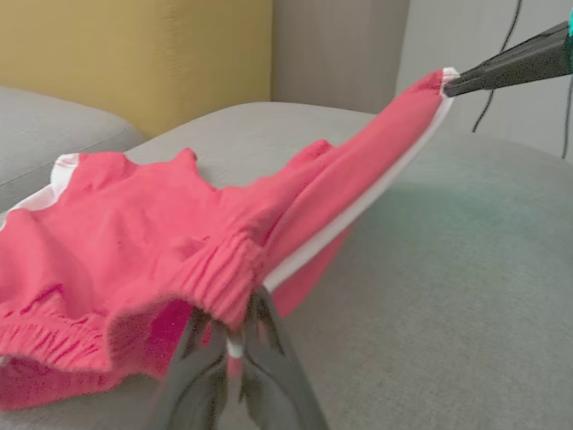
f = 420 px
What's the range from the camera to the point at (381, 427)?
7.9 in

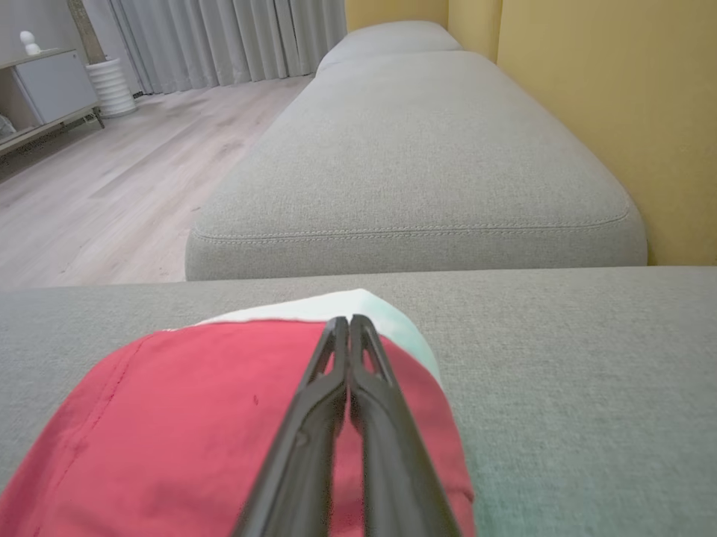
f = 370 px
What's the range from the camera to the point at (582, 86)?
24.3 in

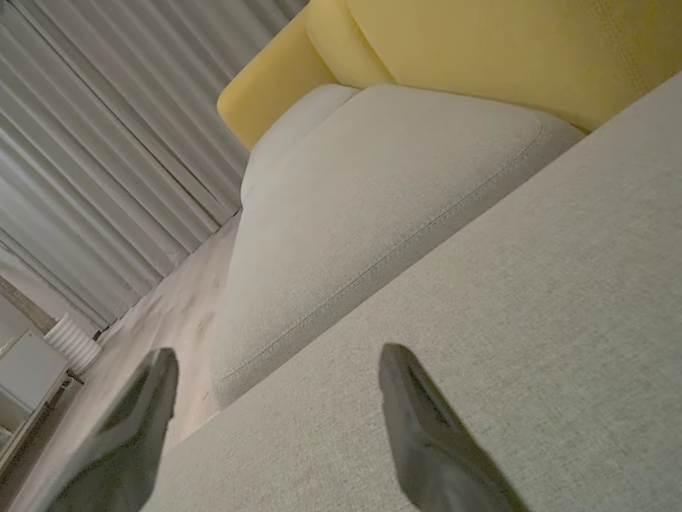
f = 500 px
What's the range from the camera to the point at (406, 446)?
3.4 in

